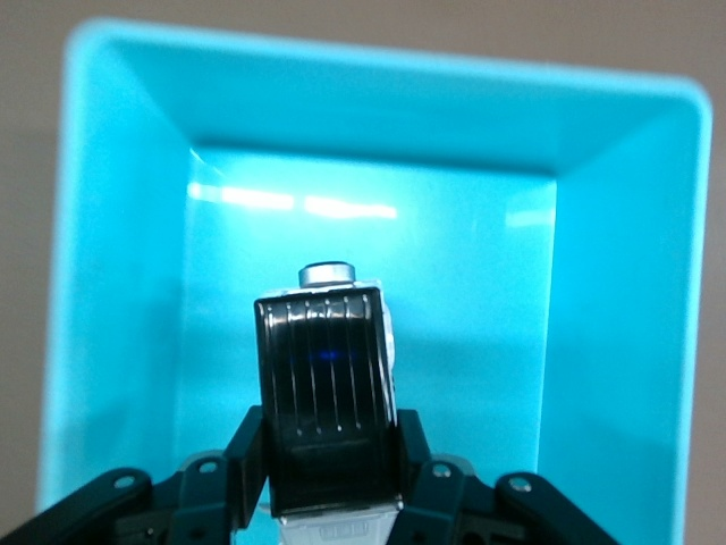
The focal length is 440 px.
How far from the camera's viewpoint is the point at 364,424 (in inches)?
5.64

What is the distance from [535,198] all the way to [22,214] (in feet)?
0.975

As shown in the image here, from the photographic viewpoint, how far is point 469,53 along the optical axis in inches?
10.36

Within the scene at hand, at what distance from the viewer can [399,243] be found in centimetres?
26.1

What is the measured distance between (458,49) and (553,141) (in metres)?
0.091

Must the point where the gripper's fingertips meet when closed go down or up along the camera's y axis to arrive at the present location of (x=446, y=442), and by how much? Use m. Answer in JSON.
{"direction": "down", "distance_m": 0.042}

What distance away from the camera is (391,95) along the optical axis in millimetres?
185

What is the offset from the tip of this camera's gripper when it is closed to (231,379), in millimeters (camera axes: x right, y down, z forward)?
(-66, 1, 88)

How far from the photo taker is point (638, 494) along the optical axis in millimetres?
186

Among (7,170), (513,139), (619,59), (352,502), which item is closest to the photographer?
(352,502)

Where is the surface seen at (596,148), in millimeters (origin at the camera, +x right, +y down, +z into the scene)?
(115, -63, 218)

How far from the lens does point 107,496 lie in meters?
0.103

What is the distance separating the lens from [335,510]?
143 millimetres

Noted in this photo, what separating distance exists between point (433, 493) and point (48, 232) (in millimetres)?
251

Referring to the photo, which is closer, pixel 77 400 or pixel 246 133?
pixel 77 400

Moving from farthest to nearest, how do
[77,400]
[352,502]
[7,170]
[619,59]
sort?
[619,59] → [7,170] → [77,400] → [352,502]

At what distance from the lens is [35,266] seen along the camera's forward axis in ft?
0.800

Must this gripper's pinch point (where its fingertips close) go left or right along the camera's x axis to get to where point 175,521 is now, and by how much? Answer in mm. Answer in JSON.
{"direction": "left", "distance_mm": 29}

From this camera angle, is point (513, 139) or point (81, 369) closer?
point (81, 369)

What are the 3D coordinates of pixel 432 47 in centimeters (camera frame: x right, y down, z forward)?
(4.0, -13.6, 26.1)

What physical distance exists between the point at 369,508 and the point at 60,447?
4.43 inches

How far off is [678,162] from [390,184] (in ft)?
0.460

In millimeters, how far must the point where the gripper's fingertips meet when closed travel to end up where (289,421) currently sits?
28

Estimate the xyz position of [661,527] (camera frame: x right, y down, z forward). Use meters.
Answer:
(0.117, 0.100, 0.172)

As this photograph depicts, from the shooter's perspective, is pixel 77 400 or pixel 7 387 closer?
pixel 77 400

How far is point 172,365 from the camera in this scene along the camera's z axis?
0.241 meters

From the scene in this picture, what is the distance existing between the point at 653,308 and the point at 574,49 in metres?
0.174
